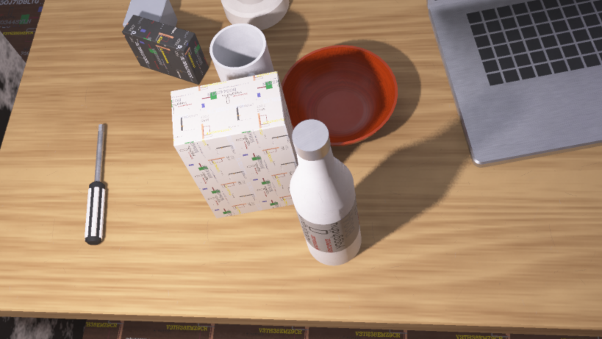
Does the camera see the bottle at [324, 197] from a shorter distance than the point at [484, 267]?
Answer:
yes
whats closer to the camera the point at [450, 320] or the box at [166, 48]
Use a full sentence.
Answer:
Depth-wise, of the point at [450, 320] and the box at [166, 48], the nearer is the point at [450, 320].
what depth is the bowl at [341, 92] at
[cm] Round it. Use a full sentence.
Answer:
The range from the camera to the bowl at [341, 92] is 85 cm.
Checking: how far is the screwdriver at [96, 198] from my camera right now (cm)? Round it. Use a full sentence.
Answer:
The screwdriver at [96, 198] has a depth from the camera of 81 cm.
How far does the camera sit from the point at [264, 330] (cm)? Round it. Use a full sentence.
Answer:
In this image, the depth of the point at [264, 330] is roughly 144 cm.
Measured from the camera, is the point at [271, 120] farther than the point at [368, 162]?
Answer:
no
